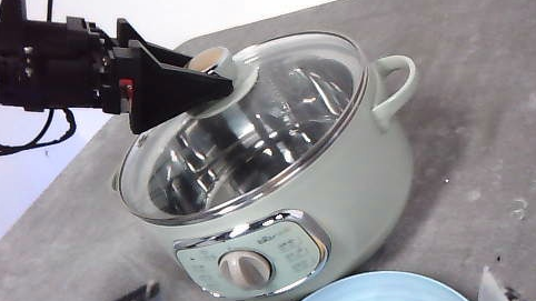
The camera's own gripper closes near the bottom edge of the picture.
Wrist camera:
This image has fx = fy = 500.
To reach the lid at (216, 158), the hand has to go left.
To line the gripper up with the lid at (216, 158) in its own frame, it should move 4.4 inches to the left and 3.1 inches down.
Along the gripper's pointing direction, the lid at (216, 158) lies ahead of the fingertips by 15.2 inches.
